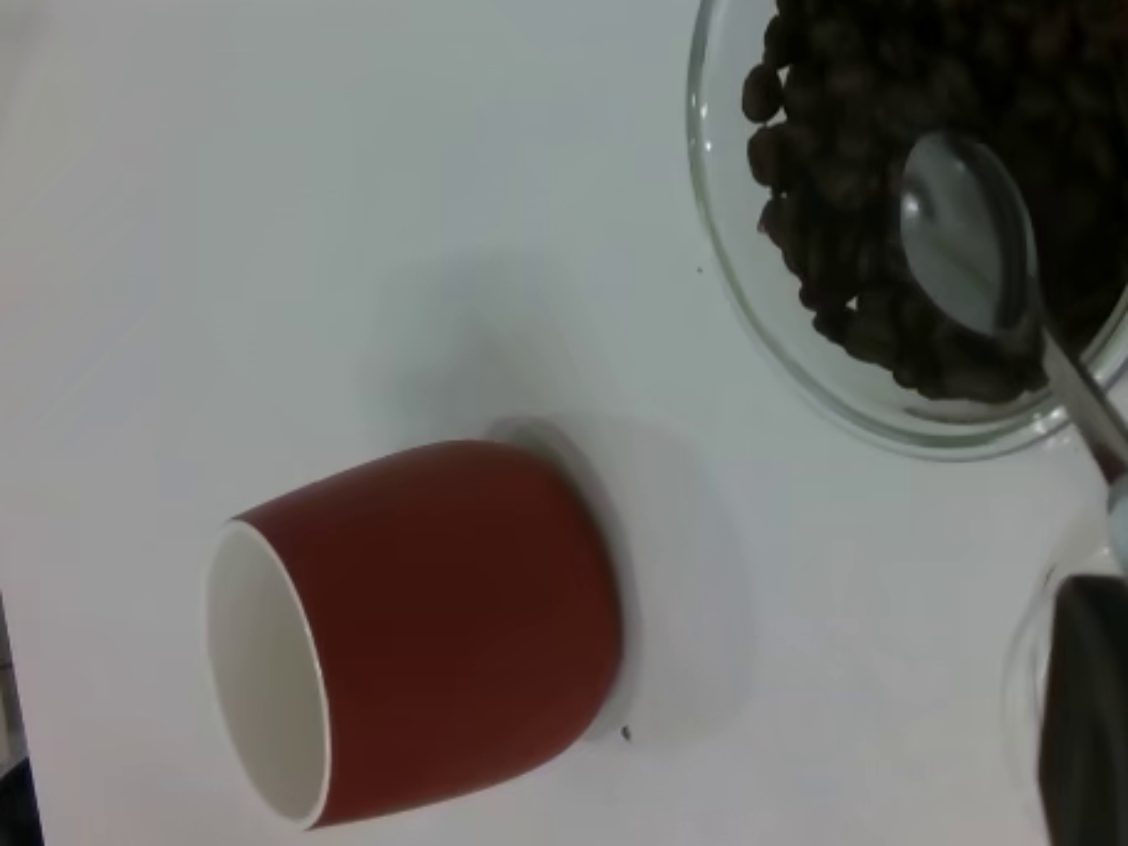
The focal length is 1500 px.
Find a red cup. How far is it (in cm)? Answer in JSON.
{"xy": [416, 619], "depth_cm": 36.5}
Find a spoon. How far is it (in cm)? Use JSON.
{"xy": [961, 206], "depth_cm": 19.5}
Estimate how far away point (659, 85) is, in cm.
36.4
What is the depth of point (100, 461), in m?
0.752
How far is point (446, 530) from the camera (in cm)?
38.1
